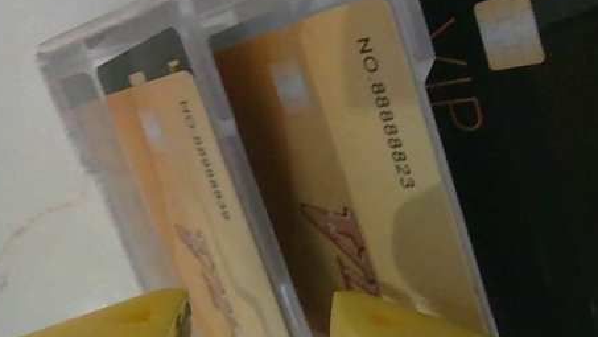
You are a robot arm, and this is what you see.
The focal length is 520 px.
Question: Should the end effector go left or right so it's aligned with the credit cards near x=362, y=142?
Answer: right

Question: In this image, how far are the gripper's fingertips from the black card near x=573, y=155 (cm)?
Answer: 5.8

